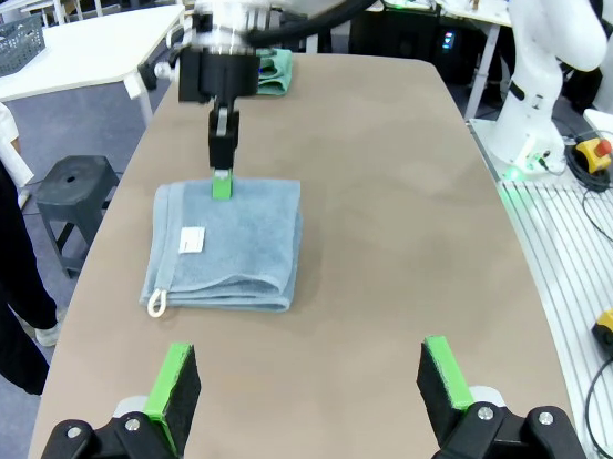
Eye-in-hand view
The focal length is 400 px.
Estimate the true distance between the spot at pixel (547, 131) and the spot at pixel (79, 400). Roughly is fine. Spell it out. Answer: ninety-nine centimetres
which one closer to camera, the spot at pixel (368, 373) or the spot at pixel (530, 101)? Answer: the spot at pixel (368, 373)
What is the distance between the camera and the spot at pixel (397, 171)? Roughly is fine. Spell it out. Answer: sixty-one centimetres
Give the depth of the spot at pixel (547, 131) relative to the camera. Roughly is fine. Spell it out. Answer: seventy-nine centimetres
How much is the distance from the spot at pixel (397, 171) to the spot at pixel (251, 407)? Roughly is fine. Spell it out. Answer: forty-one centimetres
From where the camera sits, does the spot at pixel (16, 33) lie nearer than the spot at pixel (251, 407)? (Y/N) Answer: N
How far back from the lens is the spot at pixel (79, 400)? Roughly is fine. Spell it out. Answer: thirty-six centimetres
